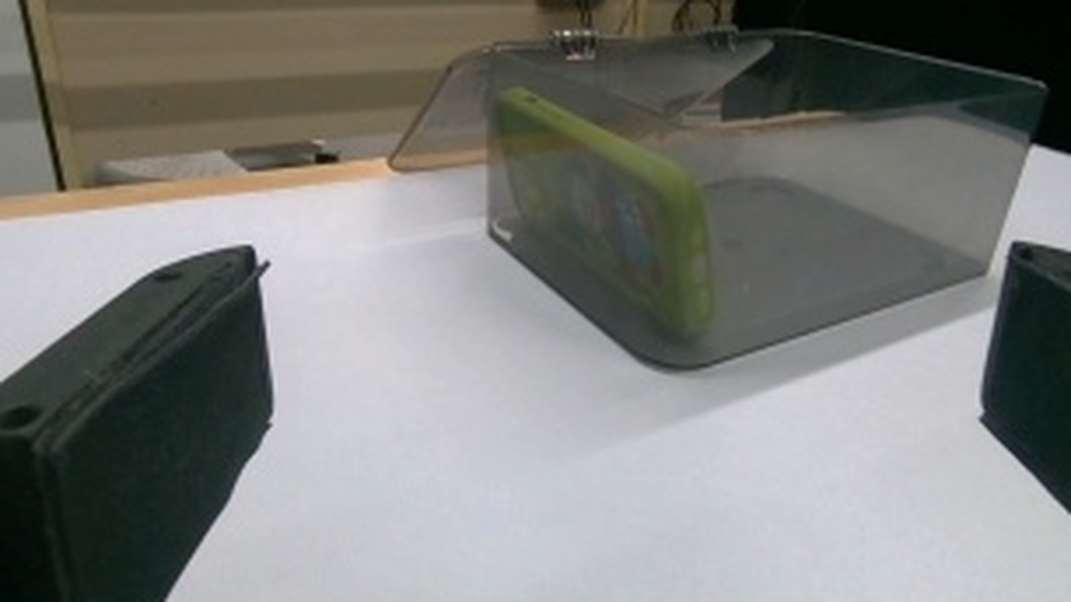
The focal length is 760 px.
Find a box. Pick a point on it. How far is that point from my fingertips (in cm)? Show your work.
Where the fingertips would meet: at (608, 277), depth ~ 11.4 cm
Box: at (750, 183), depth ~ 27.0 cm
Ahead = object depth - fingertip depth = 27.0 - 11.4 = 15.6 cm
Right of the fingertips ~ 6.4 cm
Down from the fingertips ~ -2.3 cm
Straight-line distance = sqrt(ahead**2 + right**2 + down**2) = sqrt(15.6**2 + 6.4**2 + (-2.3)**2) = 17.0 cm
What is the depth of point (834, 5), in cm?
152.7
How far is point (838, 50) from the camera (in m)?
0.459
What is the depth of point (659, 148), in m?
0.263
